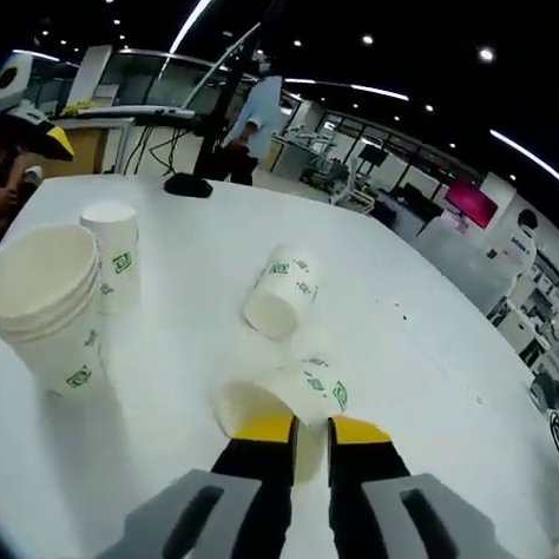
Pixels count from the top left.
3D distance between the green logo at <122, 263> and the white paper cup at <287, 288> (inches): 6
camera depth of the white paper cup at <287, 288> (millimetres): 219
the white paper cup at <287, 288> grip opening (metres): 0.05
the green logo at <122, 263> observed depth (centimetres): 16
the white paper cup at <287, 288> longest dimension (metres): 0.09
